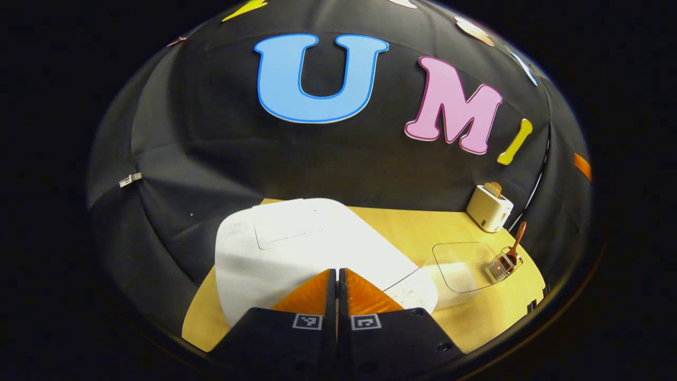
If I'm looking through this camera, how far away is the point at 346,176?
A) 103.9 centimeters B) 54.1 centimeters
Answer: B
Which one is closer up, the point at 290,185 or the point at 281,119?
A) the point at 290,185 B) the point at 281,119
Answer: B
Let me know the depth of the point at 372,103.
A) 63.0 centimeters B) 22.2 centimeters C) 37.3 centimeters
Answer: C
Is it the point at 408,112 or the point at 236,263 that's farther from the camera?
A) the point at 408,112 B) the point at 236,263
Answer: A
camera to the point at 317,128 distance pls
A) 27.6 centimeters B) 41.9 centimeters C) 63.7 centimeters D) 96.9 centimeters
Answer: B
